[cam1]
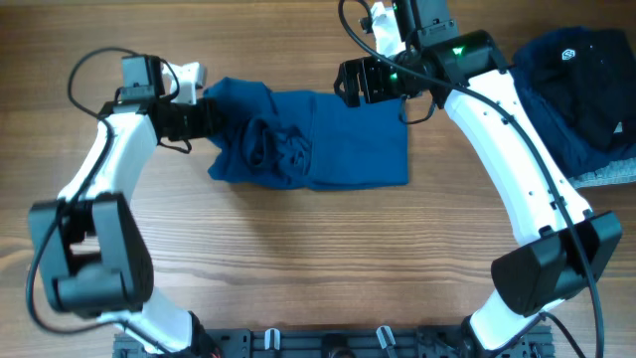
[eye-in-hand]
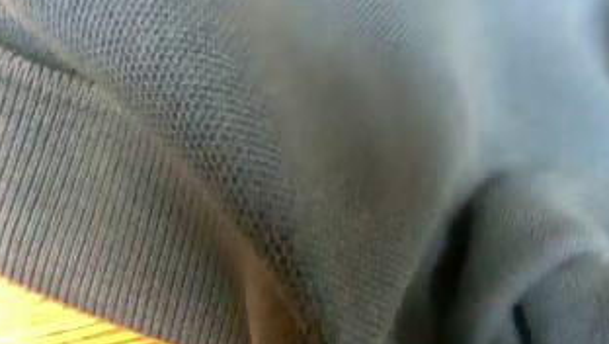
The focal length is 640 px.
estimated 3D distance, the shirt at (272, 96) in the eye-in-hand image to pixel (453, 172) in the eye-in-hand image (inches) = 2.8
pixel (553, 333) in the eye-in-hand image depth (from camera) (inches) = 6.6
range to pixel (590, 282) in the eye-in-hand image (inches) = 6.7
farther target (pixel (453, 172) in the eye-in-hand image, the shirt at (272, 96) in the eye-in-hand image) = pixel (453, 172) in the eye-in-hand image
